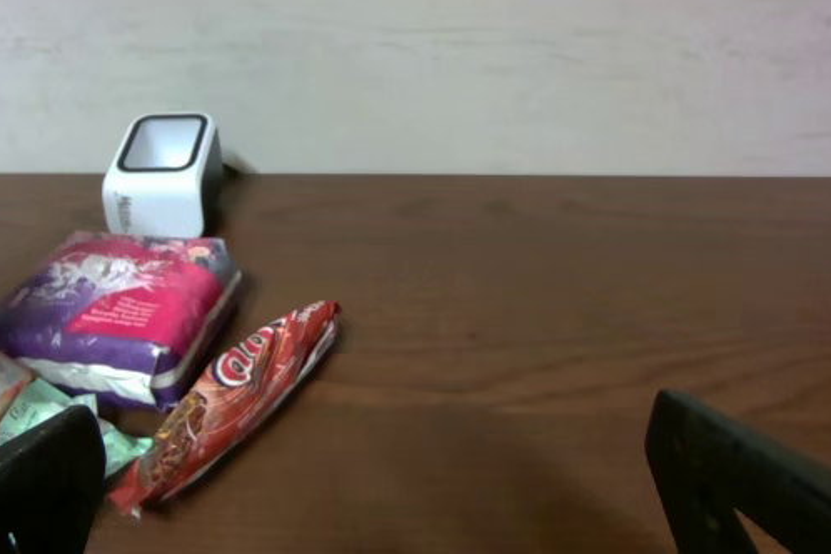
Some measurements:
(1) Suppose wrapping paper unrolled sideways across the frame reached the snack wrapper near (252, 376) first and the green packet near (40, 401) second. Which edge, left or right, did it start at?
1: left 2: right
Solution: 2
(2) Facing the lens head-on, would the snack wrapper be off to your left or right?
1: left 2: right
Solution: 2
(3) Scanning the photo from its right edge to its left, does the centre come before or after the green packet near (40, 401)?
1: after 2: before
Solution: 2
